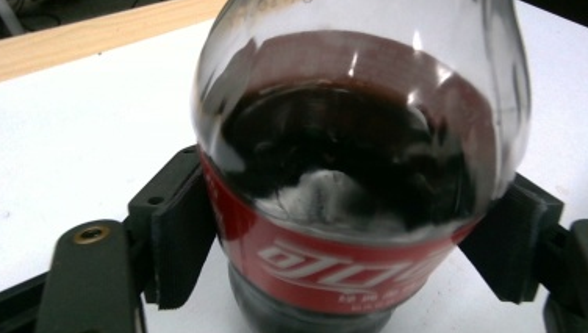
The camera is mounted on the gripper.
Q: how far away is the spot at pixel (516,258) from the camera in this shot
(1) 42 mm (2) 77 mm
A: (2) 77 mm
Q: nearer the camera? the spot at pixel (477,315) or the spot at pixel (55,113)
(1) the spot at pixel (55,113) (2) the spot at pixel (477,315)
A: (2) the spot at pixel (477,315)
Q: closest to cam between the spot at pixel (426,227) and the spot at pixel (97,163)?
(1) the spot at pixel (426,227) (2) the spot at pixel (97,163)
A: (1) the spot at pixel (426,227)
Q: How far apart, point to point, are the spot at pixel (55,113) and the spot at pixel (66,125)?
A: 15 mm
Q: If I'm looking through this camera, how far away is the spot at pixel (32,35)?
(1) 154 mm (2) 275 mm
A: (2) 275 mm
